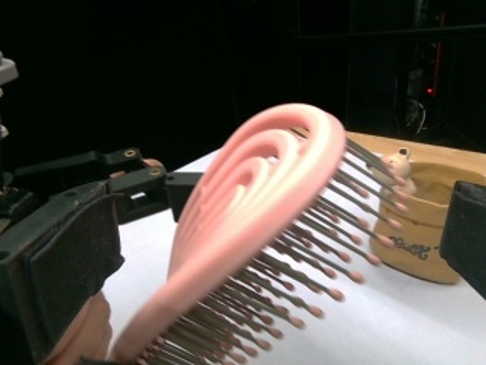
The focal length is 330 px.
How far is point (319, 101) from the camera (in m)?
1.531
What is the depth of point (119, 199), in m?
0.138
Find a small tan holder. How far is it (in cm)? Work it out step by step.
Location: (413, 257)
Edge pixels: (409, 272), (445, 166)
Size in pixels = sqrt((445 - 409)**2 + (272 - 166)**2) = 112 px
Actual size ~ 9.5 cm
Depth = focal length * actual size / size in pixels = 330 * 9.5 / 112 = 28.0 cm
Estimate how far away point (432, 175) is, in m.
0.286
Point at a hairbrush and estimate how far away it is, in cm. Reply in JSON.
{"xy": [271, 221], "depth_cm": 7.0}
